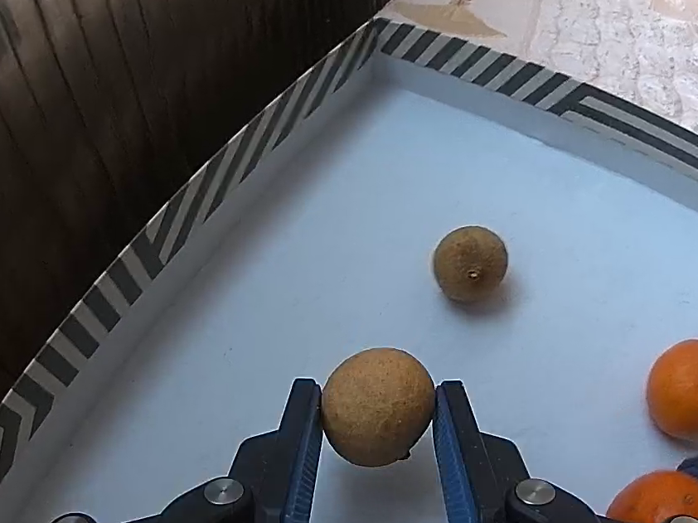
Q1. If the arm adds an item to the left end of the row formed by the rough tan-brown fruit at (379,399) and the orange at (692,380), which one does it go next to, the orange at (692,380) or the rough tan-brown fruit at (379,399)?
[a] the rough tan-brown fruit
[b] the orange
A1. [a]

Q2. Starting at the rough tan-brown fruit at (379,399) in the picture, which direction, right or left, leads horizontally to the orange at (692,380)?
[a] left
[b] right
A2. [b]

